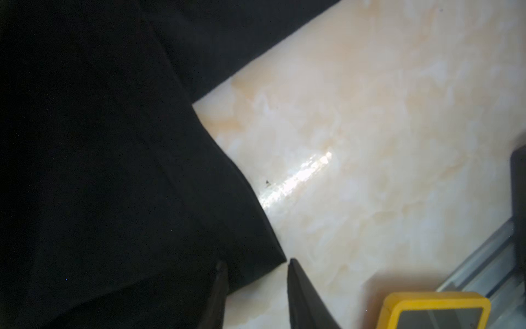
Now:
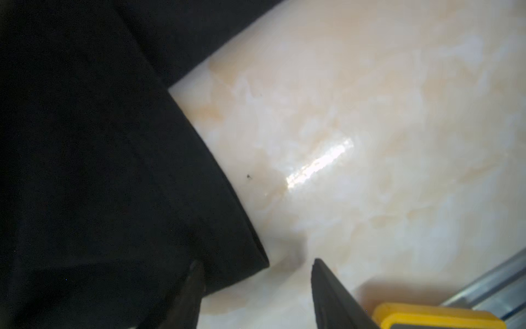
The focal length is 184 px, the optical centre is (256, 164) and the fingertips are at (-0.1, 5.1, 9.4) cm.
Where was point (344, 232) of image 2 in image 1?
[352, 230]
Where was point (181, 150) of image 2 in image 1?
[203, 159]
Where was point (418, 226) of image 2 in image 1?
[412, 220]
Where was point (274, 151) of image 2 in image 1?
[290, 158]
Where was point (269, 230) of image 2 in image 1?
[287, 232]
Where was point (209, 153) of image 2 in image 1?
[230, 161]
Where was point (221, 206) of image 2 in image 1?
[241, 212]
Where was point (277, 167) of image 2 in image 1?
[292, 172]
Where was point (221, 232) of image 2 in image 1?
[241, 239]
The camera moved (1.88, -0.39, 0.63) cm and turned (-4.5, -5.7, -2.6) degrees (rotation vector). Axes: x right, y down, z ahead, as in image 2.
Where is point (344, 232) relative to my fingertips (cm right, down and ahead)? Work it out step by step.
Same point in image 1: (352, 230)
Lens distortion: small
Corrected for the turn = (352, 230) rotated by (4.5, 5.7, 2.6) degrees = (371, 222)
Disparity in x = 371 - 344 = 27 px
Pixels from centre = 371 - 256 = 115 px
Depth = (focal length * move right - pixels from centre * move ahead) / disparity = (184 * 1.88 - 115 * 0.63) / 27 = (345.92 - 72.45) / 27 = 273.47 / 27 = 10.1 cm
Right of the camera: about 4.8 cm
Down from the camera: about 3.5 cm
Offset = (right, down, depth) - fingertips = (4.8, 3.5, 10.1) - (-0.1, 5.1, 9.4) = (4.9, -1.6, 0.7) cm
Between the fingers? maybe
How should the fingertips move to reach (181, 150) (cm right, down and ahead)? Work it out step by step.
Same point in image 1: (203, 159)
Lens distortion: small
Corrected for the turn = (203, 159) rotated by (4.5, 5.7, 2.6) degrees = (223, 143)
Disparity in x = 223 - 181 = 42 px
Pixels from centre = 223 - 256 = -33 px
Depth = (focal length * move right - pixels from centre * move ahead) / disparity = (184 * 1.88 - (-33) * 0.63) / 42 = (345.92 - (-20.79)) / 42 = 366.71 / 42 = 8.7 cm
Right of the camera = (x - centre x) * depth / focal length = (181 - 256) * 8.7 / 184 = -3.5 cm
Down from the camera = (y - centre y) * depth / focal length = (150 - 164) * 8.7 / 184 = -0.7 cm
Offset = (right, down, depth) - fingertips = (-3.5, -0.7, 8.7) - (-0.1, 5.1, 9.4) = (-3.4, -5.8, -0.7) cm
Between the fingers? no
